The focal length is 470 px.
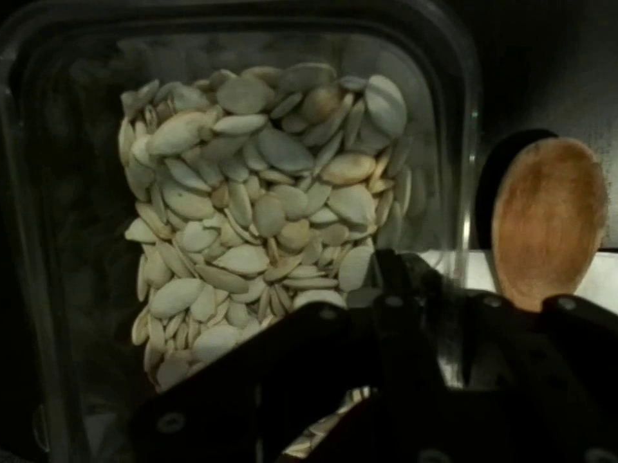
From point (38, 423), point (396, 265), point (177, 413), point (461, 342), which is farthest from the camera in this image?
point (38, 423)

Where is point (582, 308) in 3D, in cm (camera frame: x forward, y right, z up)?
(12.3, 7.1, -2.0)

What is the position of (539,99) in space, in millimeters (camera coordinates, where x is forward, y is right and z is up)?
(228, 111, 64)

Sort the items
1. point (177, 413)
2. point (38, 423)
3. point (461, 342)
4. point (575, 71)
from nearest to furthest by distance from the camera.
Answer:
point (177, 413), point (461, 342), point (575, 71), point (38, 423)

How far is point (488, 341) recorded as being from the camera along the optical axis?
0.350 ft

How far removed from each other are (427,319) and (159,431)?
0.08m

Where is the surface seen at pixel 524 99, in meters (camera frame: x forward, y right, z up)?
(0.229, 0.105, 0.064)

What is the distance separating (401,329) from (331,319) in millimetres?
18

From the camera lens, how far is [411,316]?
12.0cm

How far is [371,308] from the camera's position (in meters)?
0.13

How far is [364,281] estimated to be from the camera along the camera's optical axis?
0.21 m

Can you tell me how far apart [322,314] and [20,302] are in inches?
10.25

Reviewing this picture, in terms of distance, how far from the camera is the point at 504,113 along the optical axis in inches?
9.13

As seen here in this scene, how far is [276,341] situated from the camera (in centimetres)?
10.8

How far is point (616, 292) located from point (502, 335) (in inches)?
7.12

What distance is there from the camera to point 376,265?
159mm

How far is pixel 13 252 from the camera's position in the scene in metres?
0.29

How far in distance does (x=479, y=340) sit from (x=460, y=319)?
21 mm

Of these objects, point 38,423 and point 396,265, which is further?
point 38,423

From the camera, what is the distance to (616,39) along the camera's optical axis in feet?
0.71

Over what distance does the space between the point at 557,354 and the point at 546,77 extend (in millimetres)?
174

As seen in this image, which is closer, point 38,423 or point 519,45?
point 519,45
